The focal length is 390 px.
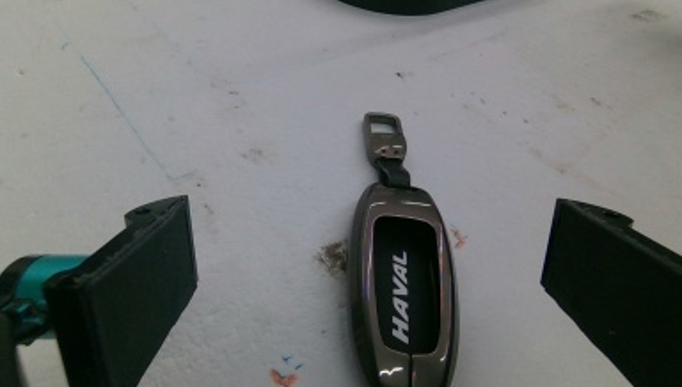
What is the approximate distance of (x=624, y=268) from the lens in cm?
7.6

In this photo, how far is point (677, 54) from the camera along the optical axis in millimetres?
375

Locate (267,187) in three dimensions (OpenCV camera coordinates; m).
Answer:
(-0.036, -0.003, 0.188)

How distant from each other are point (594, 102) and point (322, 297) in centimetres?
26.1

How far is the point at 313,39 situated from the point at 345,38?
0.026 metres

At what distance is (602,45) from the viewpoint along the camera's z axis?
36.3 centimetres

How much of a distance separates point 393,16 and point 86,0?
247 mm

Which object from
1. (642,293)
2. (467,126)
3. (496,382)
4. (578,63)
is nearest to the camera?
(642,293)

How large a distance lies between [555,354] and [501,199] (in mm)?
80

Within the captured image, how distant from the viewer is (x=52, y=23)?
0.846 feet

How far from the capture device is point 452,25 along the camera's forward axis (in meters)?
0.347

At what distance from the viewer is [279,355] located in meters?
0.136

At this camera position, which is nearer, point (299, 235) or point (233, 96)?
point (299, 235)

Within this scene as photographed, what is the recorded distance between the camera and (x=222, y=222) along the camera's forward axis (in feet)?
0.558

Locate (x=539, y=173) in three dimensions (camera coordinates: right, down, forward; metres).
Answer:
(0.114, -0.012, 0.224)

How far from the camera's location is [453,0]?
356mm

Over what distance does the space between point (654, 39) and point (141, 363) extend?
0.508m

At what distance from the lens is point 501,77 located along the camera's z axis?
0.294 metres

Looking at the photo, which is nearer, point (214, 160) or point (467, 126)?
point (214, 160)

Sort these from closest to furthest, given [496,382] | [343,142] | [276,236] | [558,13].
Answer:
[496,382]
[276,236]
[343,142]
[558,13]

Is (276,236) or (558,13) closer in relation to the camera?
(276,236)

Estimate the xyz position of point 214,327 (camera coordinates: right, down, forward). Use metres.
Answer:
(-0.047, 0.049, 0.139)

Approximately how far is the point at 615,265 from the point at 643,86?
324mm
